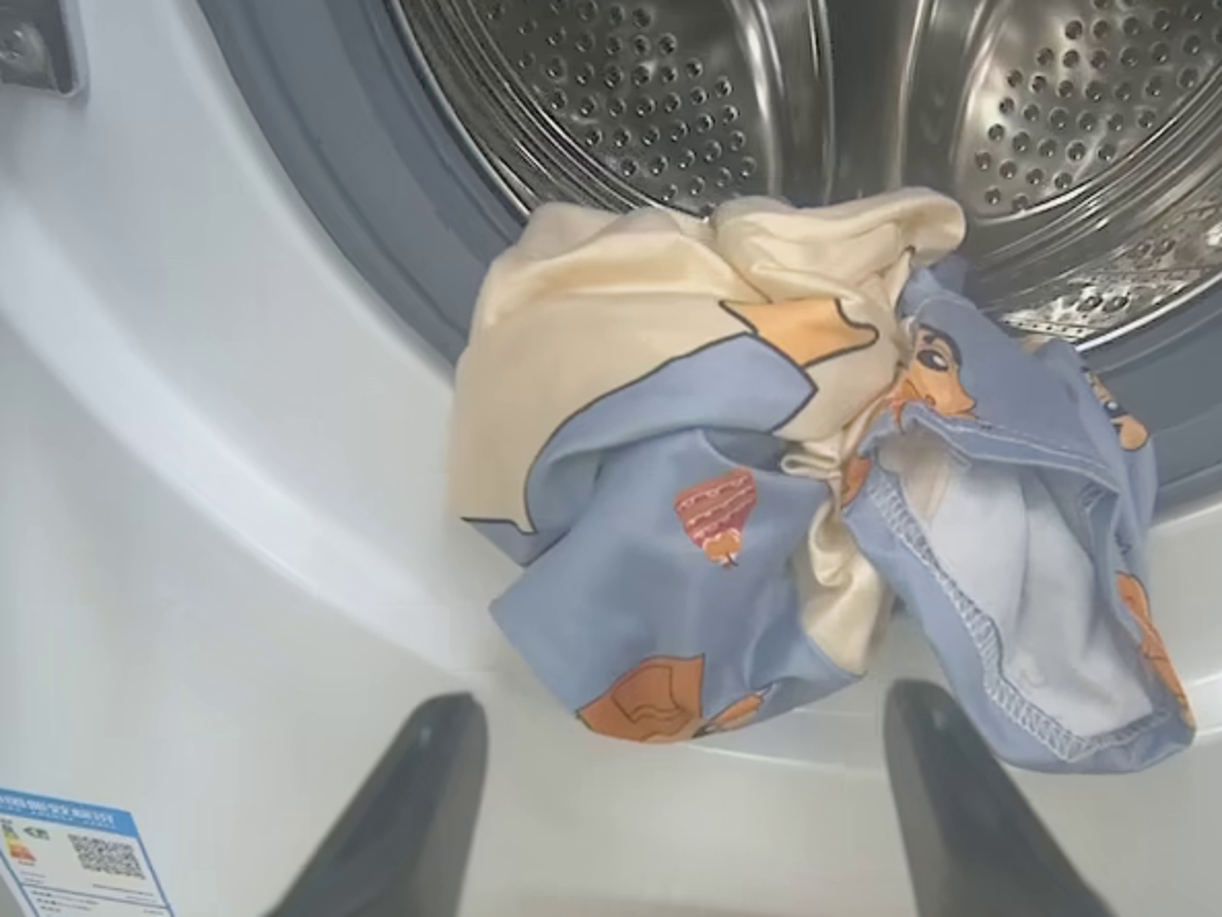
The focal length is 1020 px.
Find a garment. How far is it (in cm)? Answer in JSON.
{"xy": [736, 470], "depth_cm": 23.5}
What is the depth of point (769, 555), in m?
0.246
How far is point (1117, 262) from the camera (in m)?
0.570
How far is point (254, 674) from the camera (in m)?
0.358
